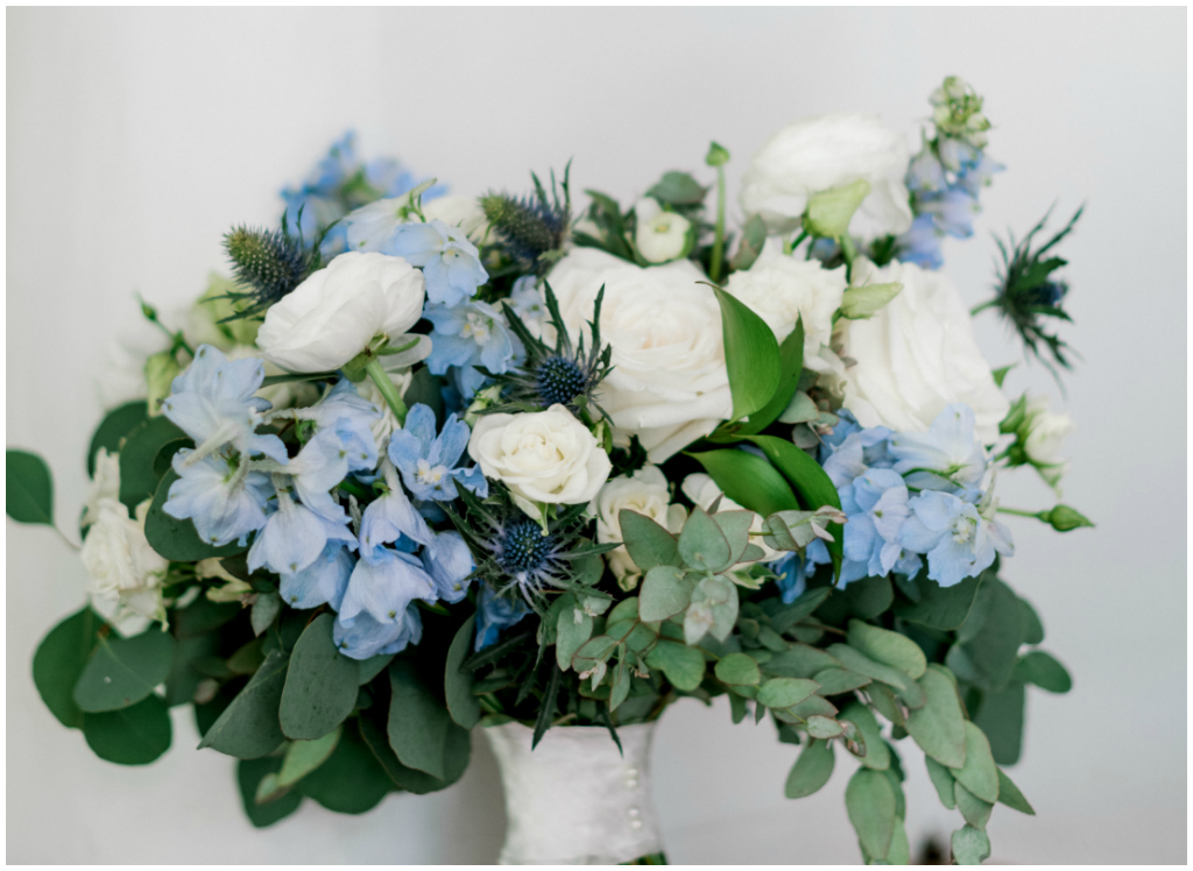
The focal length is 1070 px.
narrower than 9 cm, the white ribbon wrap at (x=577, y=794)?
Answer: Yes.
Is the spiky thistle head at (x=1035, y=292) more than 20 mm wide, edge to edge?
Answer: Yes.
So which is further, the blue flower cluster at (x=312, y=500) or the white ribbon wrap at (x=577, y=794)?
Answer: white ribbon wrap
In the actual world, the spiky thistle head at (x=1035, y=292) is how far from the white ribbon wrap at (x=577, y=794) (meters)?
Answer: 0.253
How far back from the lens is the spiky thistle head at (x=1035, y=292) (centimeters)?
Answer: 40.3
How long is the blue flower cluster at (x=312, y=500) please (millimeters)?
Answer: 101
